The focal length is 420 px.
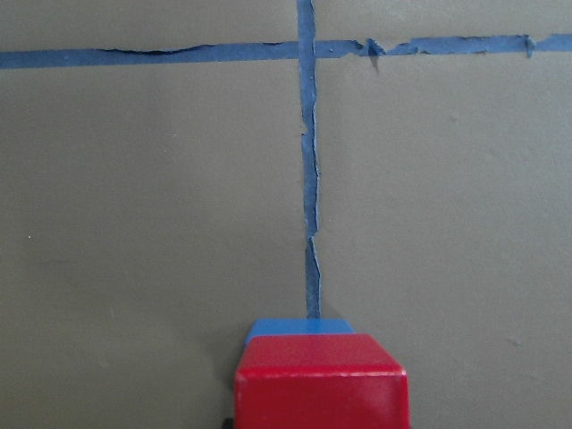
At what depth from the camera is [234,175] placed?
230 mm

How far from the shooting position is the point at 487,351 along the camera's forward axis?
0.226m

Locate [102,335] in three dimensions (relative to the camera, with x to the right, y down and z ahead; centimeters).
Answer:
(-10.0, 6.5, 22.6)

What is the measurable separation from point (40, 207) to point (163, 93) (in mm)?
92

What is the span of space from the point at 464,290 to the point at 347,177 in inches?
3.51

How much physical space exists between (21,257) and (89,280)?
0.130 ft

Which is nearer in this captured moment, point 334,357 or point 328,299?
point 334,357

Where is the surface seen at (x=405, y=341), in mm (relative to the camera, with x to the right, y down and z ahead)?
(65, 68, 226)

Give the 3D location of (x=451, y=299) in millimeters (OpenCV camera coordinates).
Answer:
(90, 45, 227)

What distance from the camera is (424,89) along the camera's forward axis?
23.2cm

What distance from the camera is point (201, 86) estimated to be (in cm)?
23.2

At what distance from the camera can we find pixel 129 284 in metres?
0.227

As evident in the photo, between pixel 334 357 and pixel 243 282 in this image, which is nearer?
pixel 334 357

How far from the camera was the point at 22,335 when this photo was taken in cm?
22.6

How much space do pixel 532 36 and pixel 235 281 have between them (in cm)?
21.6

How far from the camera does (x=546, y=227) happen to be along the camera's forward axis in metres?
0.229

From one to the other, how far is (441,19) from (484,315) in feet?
0.549

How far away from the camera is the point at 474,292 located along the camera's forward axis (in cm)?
22.7

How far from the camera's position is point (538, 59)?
0.766ft

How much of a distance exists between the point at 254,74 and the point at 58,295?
16.2 cm
